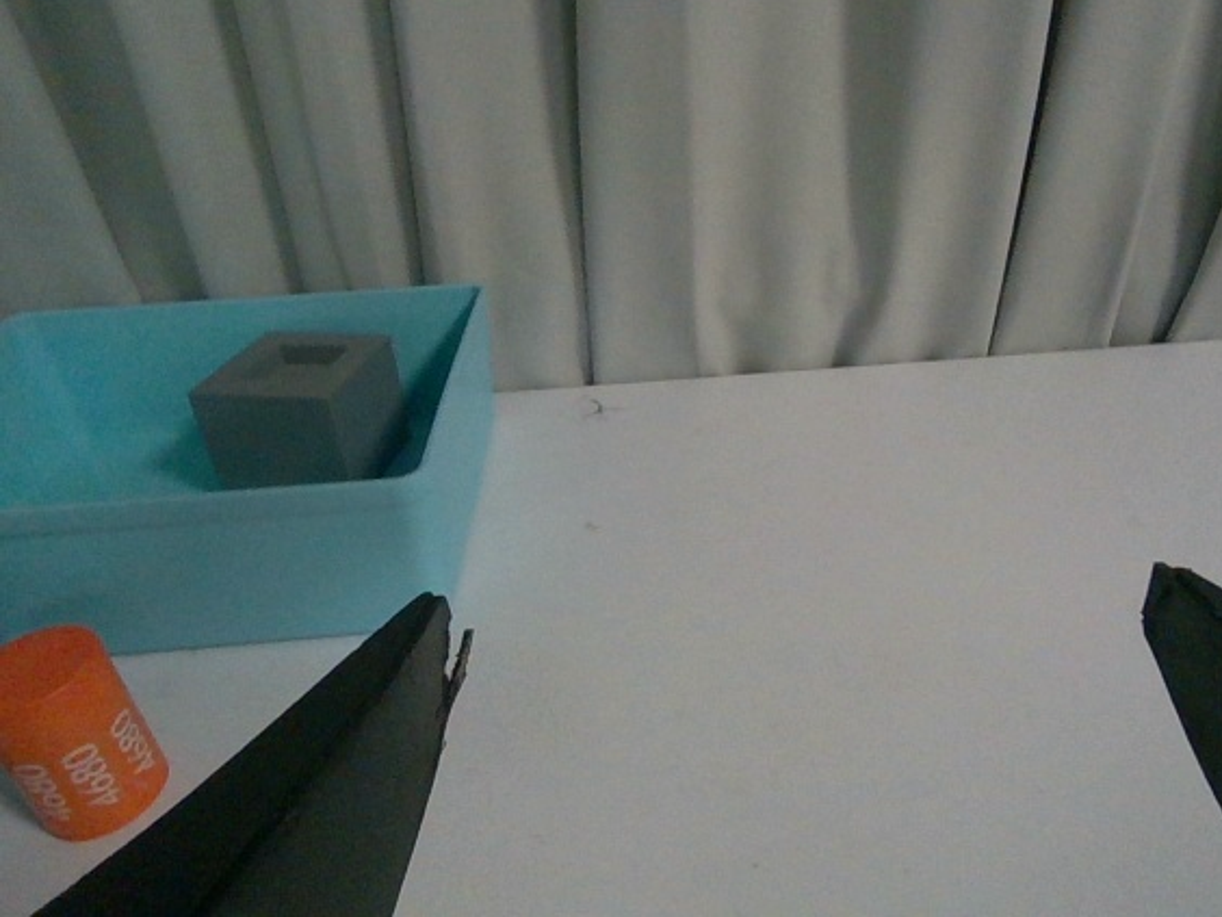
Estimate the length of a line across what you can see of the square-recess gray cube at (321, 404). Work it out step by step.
Physical size ≈ 12.7 cm
Opposite edges: (195, 414), (402, 399)
Size in pixels = √((402 - 195)² + (414 - 399)²) = 208 px
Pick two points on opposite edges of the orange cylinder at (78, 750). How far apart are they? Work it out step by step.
Physical size ≈ 9.1 cm
Opposite edges: (17, 640), (120, 826)
Size in pixels = √((120 - 17)² + (826 - 640)²) = 213 px
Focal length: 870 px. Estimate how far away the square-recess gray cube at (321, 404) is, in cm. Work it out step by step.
Distance = focal length × physical size / size in pixels = 870 × 12.7 / 208 = 53.1 cm
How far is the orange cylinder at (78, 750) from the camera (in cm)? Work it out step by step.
Distance = focal length × physical size / size in pixels = 870 × 9.1 / 213 = 37.2 cm
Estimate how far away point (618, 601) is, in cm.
48.7
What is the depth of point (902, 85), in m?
0.582
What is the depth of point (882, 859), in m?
0.353
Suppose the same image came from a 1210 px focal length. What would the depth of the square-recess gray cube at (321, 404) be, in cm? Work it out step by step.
Distance = focal length × physical size / size in pixels = 1210 × 12.7 / 208 = 73.9 cm
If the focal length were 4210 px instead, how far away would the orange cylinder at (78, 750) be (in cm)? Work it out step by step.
Distance = focal length × physical size / size in pixels = 4210 × 9.1 / 213 = 179.9 cm
